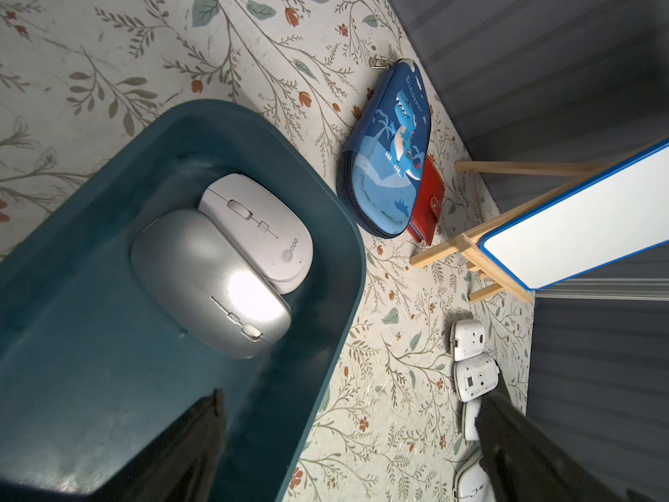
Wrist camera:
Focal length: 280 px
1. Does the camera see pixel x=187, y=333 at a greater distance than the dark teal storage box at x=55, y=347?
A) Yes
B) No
A
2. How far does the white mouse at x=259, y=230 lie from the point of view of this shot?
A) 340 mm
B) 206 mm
B
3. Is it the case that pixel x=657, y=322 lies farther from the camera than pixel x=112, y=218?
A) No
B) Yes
B
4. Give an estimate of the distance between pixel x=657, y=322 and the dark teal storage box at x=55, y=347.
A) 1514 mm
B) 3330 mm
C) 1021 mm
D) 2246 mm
C
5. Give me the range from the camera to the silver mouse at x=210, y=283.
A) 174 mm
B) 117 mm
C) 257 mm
A
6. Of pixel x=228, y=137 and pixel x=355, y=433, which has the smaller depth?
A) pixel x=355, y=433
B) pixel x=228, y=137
B
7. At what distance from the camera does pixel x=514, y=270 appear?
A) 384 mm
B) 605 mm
A
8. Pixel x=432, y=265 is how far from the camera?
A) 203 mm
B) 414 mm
B
